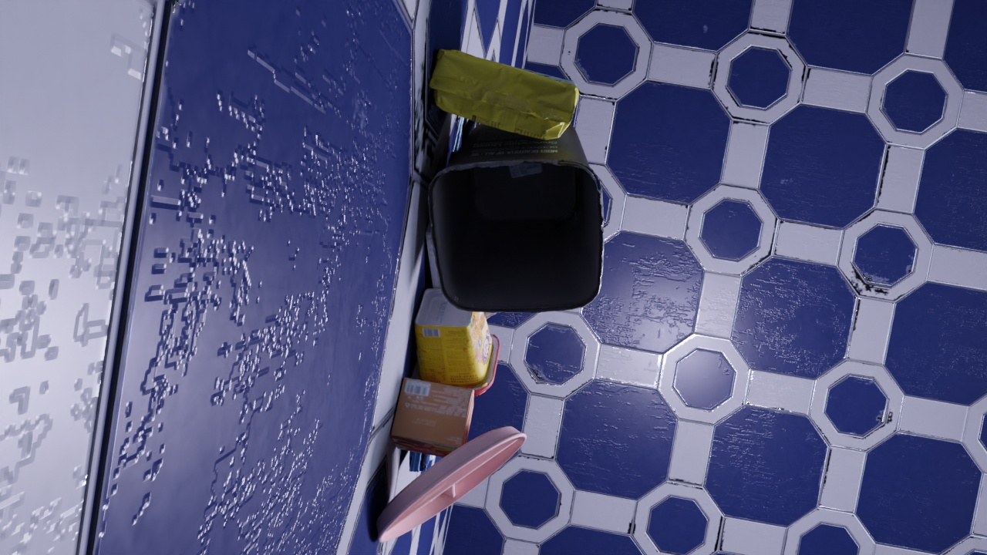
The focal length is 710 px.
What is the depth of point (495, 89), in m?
0.804
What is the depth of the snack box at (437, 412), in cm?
92.9
